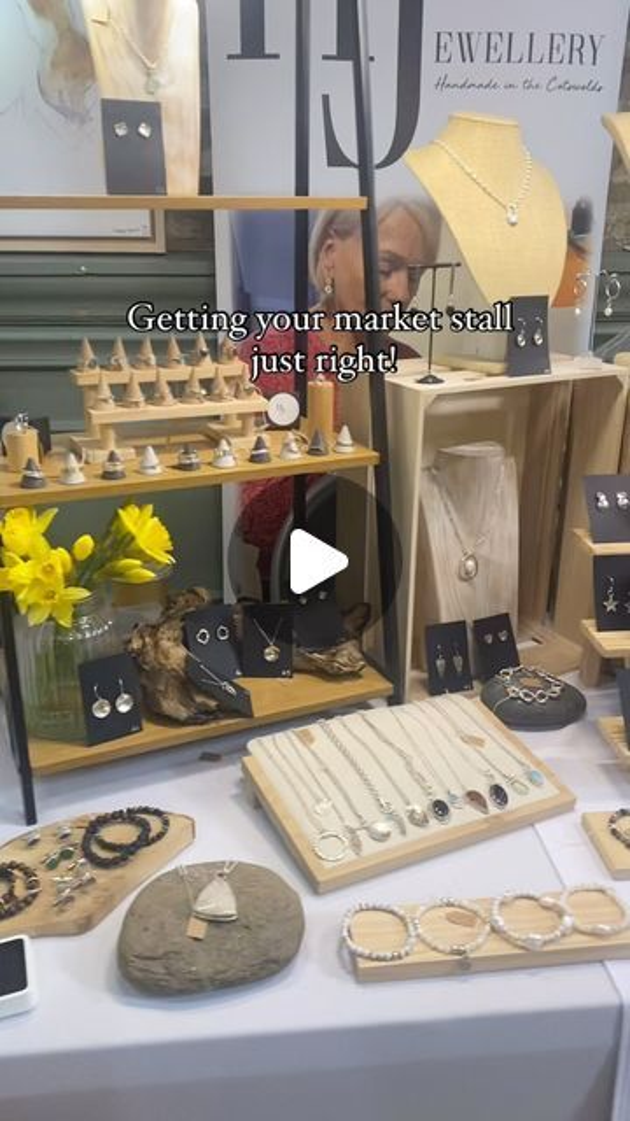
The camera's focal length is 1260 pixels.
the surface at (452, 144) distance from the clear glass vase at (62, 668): 0.69m
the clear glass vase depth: 1.27m
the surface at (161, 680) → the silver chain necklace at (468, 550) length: 0.41m
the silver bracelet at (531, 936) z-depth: 1.07m
